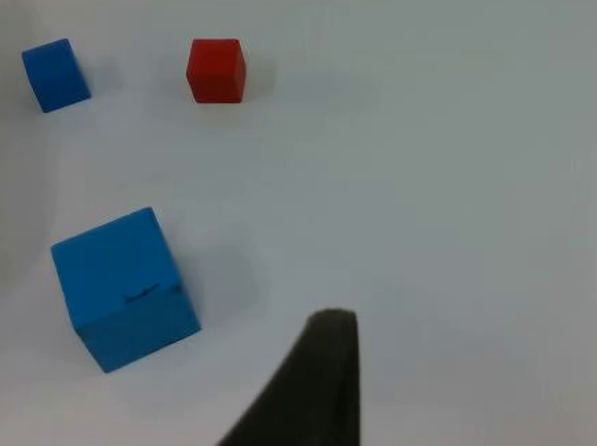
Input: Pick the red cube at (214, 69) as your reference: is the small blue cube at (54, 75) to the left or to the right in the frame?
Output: left
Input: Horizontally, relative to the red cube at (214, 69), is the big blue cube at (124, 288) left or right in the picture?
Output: left
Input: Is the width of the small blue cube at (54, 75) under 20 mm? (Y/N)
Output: N
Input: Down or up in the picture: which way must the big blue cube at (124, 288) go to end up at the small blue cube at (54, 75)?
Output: up
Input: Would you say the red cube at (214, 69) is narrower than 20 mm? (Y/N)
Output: N
